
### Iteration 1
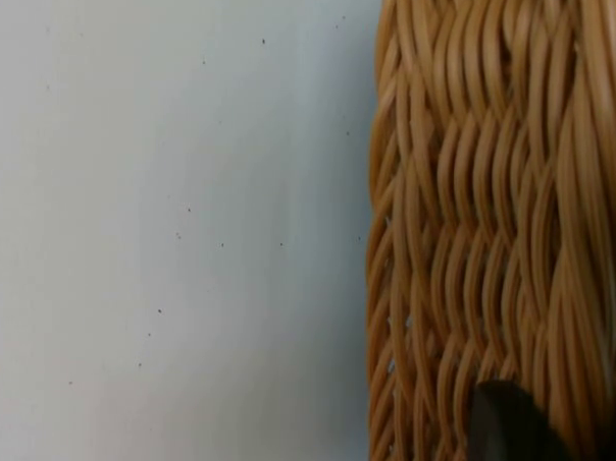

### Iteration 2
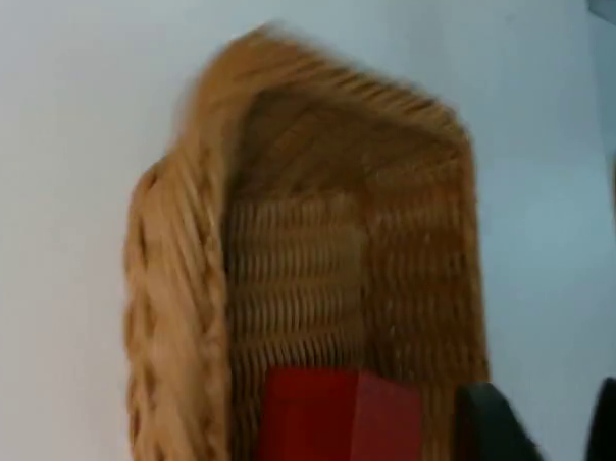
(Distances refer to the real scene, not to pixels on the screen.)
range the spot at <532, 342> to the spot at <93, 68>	0.44 metres
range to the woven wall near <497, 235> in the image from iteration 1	0.13 metres
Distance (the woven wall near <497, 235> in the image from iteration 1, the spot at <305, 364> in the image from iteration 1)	0.15 metres
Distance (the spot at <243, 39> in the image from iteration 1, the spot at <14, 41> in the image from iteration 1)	0.07 metres
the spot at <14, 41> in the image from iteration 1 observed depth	0.16 metres
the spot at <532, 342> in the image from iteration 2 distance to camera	0.54 metres
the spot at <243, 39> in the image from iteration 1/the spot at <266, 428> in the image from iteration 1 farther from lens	the spot at <266, 428> in the image from iteration 1
